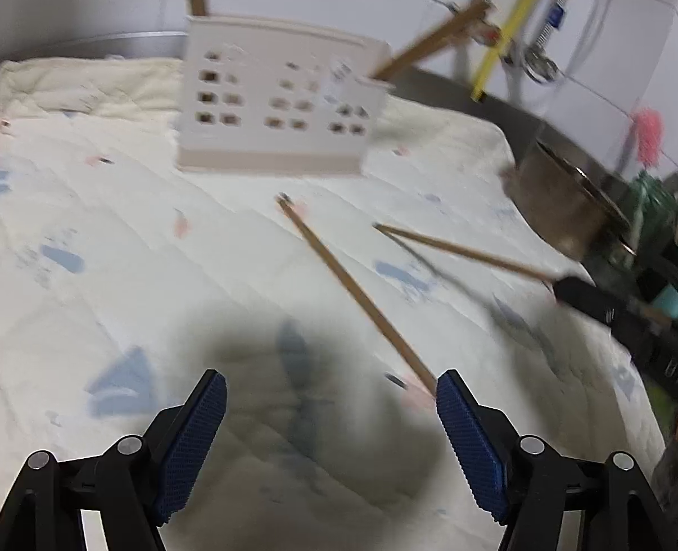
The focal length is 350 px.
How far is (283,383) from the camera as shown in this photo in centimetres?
17.8

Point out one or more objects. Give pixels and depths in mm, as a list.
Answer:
- loose chopstick (352, 289): 238 mm
- quilted cloth (76, 314): 163 mm

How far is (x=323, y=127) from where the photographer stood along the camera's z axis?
0.993 ft

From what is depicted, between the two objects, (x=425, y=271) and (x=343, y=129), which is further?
(x=343, y=129)

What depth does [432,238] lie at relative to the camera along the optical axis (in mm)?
314

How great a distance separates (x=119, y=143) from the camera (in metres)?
0.29

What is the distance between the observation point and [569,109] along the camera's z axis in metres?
0.49

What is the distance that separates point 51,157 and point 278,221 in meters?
0.26

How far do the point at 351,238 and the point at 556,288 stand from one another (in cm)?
16.3

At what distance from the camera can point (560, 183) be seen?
34.9 cm

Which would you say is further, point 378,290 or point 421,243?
point 421,243

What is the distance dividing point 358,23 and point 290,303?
372 millimetres

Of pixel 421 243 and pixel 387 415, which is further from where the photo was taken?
pixel 421 243

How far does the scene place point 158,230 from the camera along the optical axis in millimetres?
230

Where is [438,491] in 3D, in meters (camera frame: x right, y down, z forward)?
(0.054, 0.114, 0.153)

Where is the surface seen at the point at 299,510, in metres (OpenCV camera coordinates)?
(-0.018, 0.108, 0.132)

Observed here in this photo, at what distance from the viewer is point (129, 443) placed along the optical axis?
2.60 inches

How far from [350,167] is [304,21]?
0.20 m
